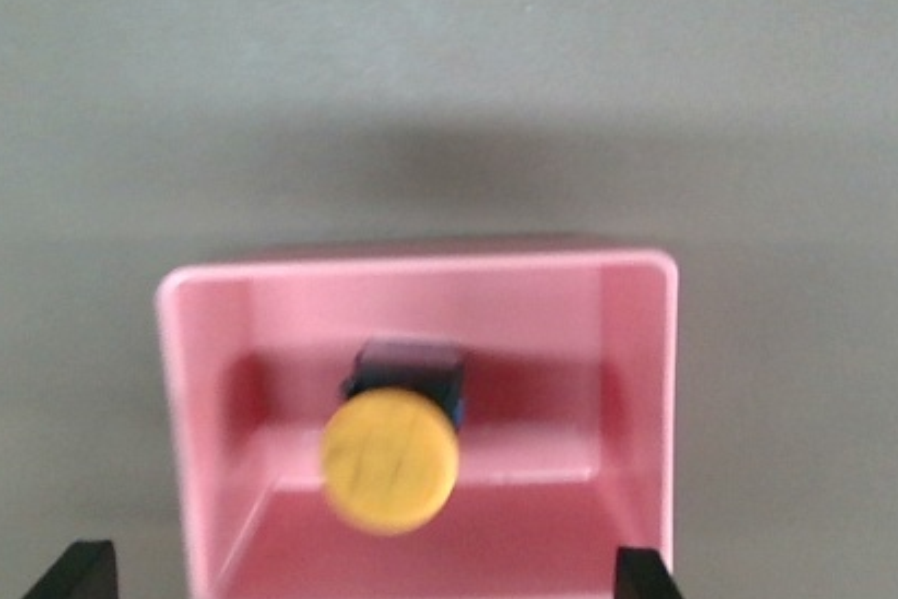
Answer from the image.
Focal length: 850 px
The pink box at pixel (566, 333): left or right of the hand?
right
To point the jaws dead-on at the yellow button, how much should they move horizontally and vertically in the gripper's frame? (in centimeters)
right 0.1, up 0.2
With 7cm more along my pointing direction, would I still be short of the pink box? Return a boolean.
True
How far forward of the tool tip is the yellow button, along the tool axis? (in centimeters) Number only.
6.8
